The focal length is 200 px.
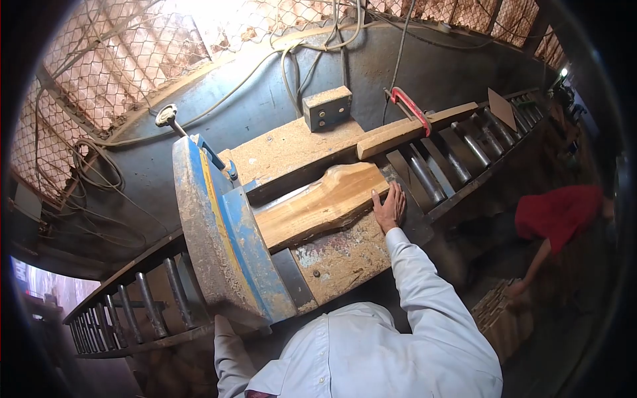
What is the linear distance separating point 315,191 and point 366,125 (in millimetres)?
1113

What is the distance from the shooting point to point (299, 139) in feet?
2.55

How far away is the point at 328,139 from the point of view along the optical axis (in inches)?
30.55

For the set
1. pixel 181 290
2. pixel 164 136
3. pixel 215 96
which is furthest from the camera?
pixel 164 136

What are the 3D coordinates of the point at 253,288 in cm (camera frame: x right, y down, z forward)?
(-15.0, 20.0, 43.2)

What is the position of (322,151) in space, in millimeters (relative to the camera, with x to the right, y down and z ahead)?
(19, -189, 729)

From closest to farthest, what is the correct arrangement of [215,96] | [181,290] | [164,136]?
[181,290] → [215,96] → [164,136]

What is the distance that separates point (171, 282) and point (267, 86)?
0.93m

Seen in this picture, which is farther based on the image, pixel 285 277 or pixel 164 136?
pixel 164 136

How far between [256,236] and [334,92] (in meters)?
0.56

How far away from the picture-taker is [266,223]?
2.051 ft

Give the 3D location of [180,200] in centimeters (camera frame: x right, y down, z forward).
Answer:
(-28.3, -0.5, 35.2)

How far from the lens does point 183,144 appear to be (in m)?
0.40

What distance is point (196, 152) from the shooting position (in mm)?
441

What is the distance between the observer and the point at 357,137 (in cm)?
73.4

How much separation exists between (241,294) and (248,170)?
50.7 cm

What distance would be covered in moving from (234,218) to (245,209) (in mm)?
39

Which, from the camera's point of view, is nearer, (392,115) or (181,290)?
(181,290)

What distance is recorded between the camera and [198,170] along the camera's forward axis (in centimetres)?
41.8

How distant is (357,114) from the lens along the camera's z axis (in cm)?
133.5

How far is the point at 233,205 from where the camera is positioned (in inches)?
20.74

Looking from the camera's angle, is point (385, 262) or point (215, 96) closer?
point (385, 262)

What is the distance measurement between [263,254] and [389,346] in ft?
1.16
